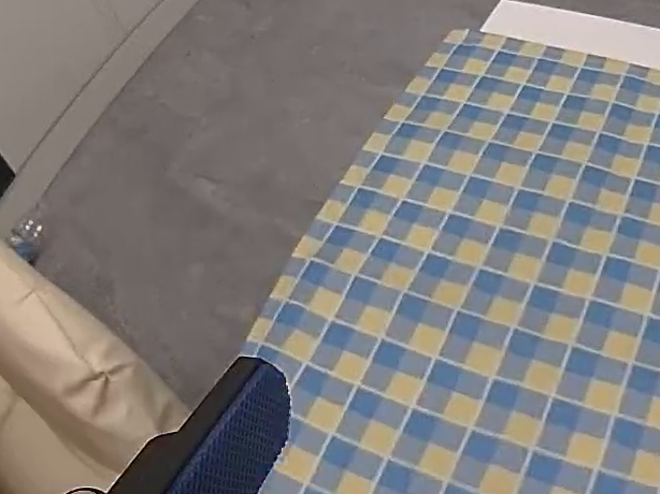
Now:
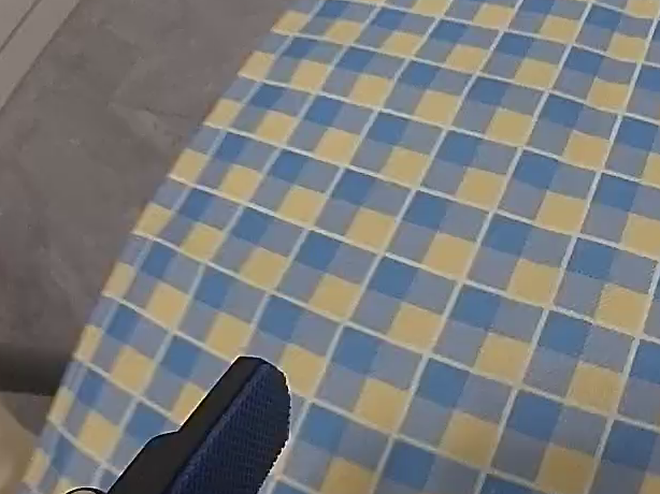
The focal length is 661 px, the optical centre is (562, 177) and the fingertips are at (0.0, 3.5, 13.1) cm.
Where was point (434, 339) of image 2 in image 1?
[517, 318]
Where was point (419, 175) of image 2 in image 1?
[501, 218]
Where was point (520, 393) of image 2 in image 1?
[573, 350]
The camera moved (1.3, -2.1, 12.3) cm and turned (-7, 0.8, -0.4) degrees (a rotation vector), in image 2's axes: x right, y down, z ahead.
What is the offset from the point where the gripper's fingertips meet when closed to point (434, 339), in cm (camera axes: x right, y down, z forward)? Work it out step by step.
Match in image 1: (517, 318)
Lens distortion: small
With the camera's turn undone = (517, 318) rotated by (7, -0.8, 0.4) degrees = (508, 235)
Shift in y = 235 − 339 = -104 px
Pixels from centre = 235 − 177 = 58 px
Depth = (focal length × move down − pixels from centre × move ahead) ÷ shift = (661 × (-2.1) − 58 × 12.3) ÷ (-104) = (-1388.1 − 713.4) ÷ (-104) = -2101.5 ÷ (-104) = 20.2 cm
Right of the camera ≈ -4.1 cm
Down from the camera ≈ 5.1 cm
Offset = (right, down, depth) − fingertips = (-4.1, 5.1, 20.2) − (0.0, 3.5, 13.1) = (-4.1, 1.6, 7.1) cm
Between the fingers? no
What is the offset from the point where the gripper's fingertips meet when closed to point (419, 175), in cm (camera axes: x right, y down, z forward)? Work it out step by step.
Match in image 1: (501, 218)
Lens distortion: small
With the camera's turn undone = (501, 218) rotated by (7, -0.8, 0.4) degrees = (492, 137)
Shift in x = 492 − 419 = 73 px
Pixels from centre = 492 − 562 = -70 px
Depth = (focal length × move right − pixels from centre × move ahead) ÷ shift = (661 × 1.3 − (-70) × 12.3) ÷ 73 = (859.3 − (-861)) ÷ 73 = 1720.3 ÷ 73 = 23.6 cm
Right of the camera = (x − centre x) × depth ÷ focal length = (419 − 562) × 23.6 ÷ 661 = -5.1 cm
Down from the camera = (y − centre y) × depth ÷ focal length = (175 − 177) × 23.6 ÷ 661 = -0.1 cm
Offset = (right, down, depth) − fingertips = (-5.1, -0.1, 23.6) − (0.0, 3.5, 13.1) = (-5.1, -3.6, 10.5) cm
Between the fingers? no
